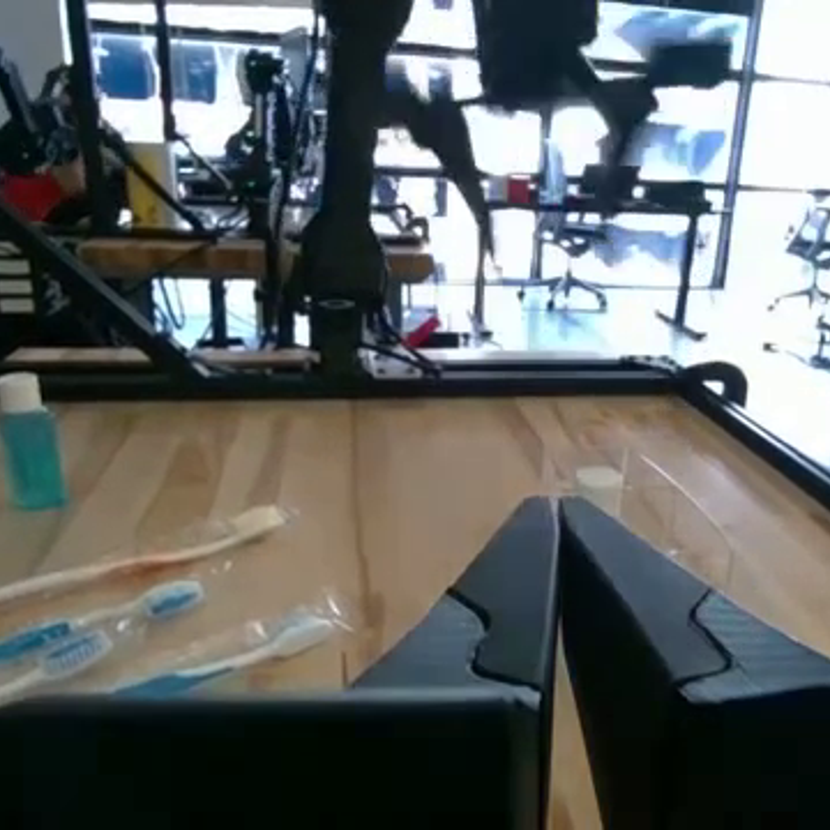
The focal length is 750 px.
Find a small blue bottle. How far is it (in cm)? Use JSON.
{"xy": [24, 423], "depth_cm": 47.2}
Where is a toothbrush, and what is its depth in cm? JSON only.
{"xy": [171, 598], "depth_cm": 39.9}
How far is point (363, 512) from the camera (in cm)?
51.6
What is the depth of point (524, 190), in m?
4.307
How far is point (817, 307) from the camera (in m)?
4.531
